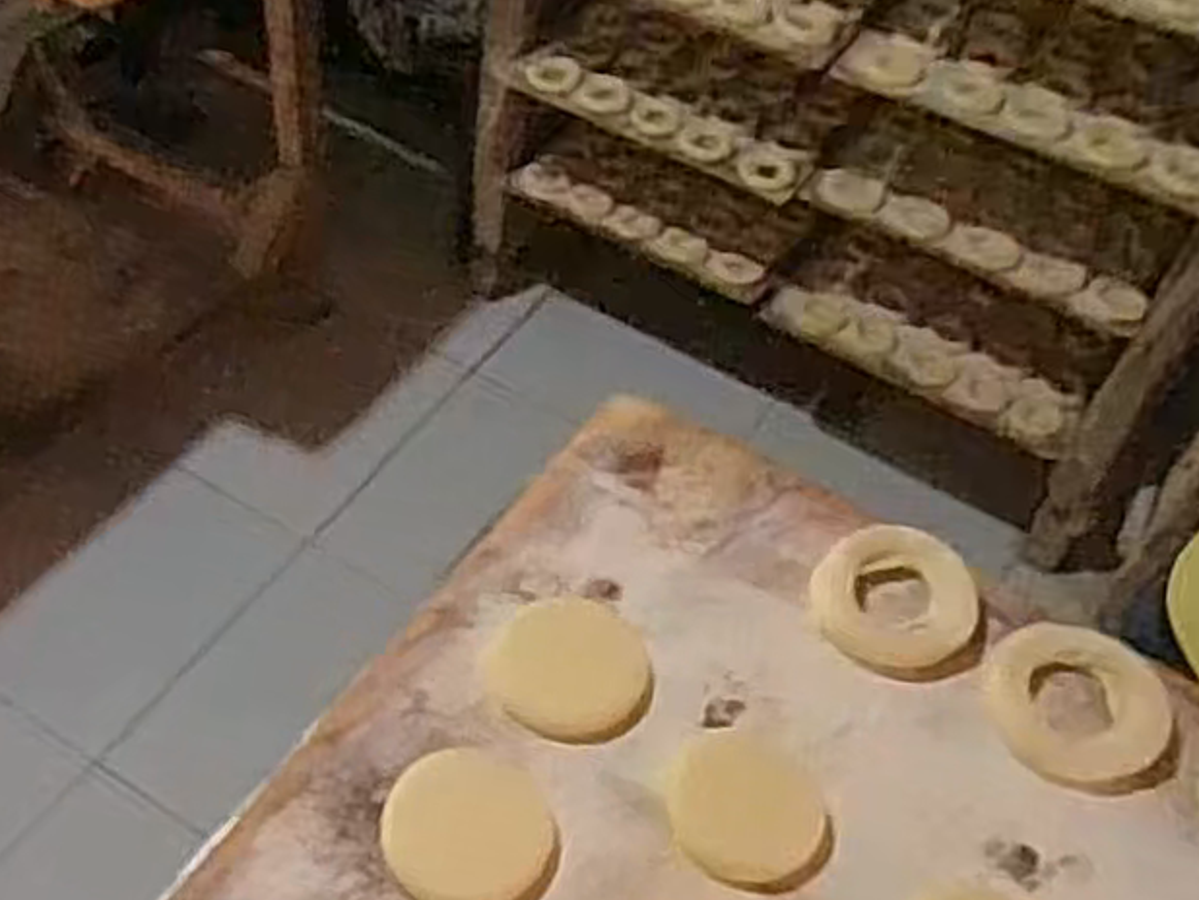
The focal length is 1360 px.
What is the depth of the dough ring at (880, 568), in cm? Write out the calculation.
Edge pixels: (807, 600), (980, 600)
True size ≈ 8.2 cm
Size in pixels = 980 - 807 = 173 px
Depth = focal length · true size / size in pixels = 1360 · 8.2 / 173 = 64.5 cm
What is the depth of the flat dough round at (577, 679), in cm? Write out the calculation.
Edge pixels: (482, 670), (652, 670)
True size ≈ 7.7 cm
Size in pixels = 652 - 482 = 170 px
Depth = focal length · true size / size in pixels = 1360 · 7.7 / 170 = 61.6 cm
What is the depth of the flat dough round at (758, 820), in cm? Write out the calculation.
Edge pixels: (666, 810), (828, 810)
True size ≈ 6.9 cm
Size in pixels = 828 - 666 = 162 px
Depth = focal length · true size / size in pixels = 1360 · 6.9 / 162 = 57.9 cm
